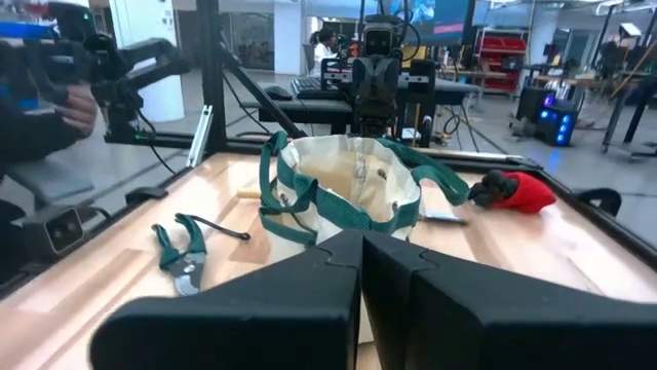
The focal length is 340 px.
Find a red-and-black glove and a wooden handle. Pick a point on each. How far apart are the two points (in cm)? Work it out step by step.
Red-and-black glove: at (509, 190), depth ≈ 55.6 cm
Wooden handle: at (247, 193), depth ≈ 54.3 cm
Offset across the image ≈ 43.3 cm
Depth offset = 55.6 − 54.3 = 1.3 cm
Straight-line distance = √(offset across the image² + depth offset²) = √(43.3² + 1.3²) = 43.3 cm
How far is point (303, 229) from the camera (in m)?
0.28
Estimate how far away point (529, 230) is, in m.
0.51
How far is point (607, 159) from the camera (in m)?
3.65
